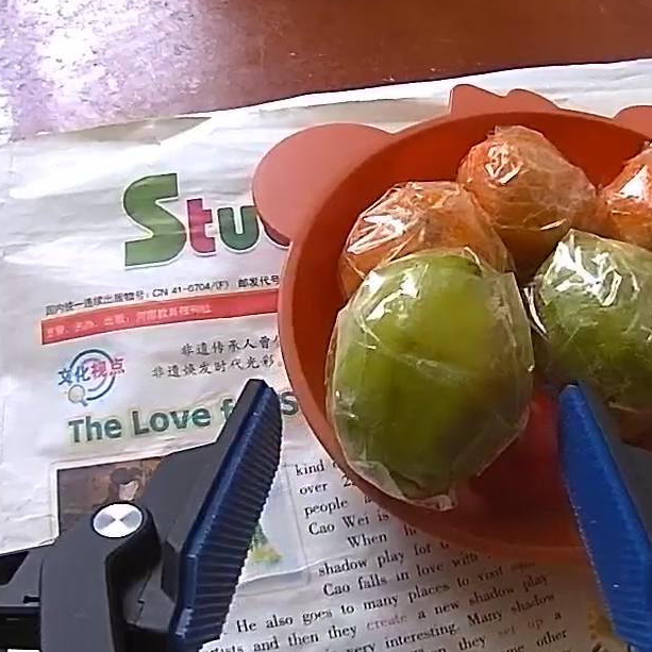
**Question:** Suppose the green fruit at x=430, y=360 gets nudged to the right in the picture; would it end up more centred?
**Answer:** no

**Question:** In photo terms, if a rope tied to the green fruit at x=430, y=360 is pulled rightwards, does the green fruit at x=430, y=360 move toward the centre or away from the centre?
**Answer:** away from the centre

